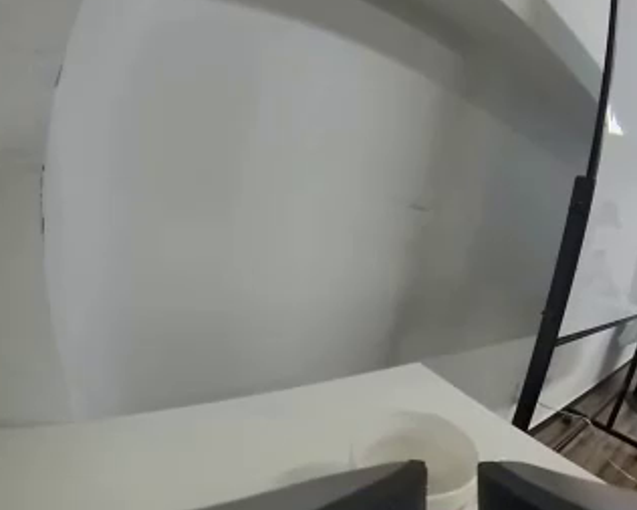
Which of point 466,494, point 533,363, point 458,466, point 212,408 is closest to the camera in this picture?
point 466,494

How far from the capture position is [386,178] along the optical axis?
0.581 m

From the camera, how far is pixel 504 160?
0.681 m

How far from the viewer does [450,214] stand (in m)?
0.649

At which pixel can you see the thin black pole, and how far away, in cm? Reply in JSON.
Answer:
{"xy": [569, 255], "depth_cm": 39.1}

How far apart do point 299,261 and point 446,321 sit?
412 mm

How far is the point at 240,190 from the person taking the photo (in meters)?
0.500

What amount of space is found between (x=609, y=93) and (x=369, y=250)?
1.763 feet

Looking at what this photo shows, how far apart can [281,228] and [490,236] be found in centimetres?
52.7

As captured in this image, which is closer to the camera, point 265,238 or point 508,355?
point 265,238

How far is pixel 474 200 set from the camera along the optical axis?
0.668 meters

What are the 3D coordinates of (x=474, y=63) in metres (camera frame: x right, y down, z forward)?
(0.313, -0.455, 0.596)

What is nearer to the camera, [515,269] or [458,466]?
[458,466]

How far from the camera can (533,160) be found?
71.6 centimetres

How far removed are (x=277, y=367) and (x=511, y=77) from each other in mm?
865

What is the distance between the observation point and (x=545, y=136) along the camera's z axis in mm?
718

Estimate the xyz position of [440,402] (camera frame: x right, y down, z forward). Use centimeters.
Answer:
(16.4, 20.9, 37.3)

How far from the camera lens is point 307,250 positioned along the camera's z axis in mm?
554

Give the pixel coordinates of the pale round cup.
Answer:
(428, 454)
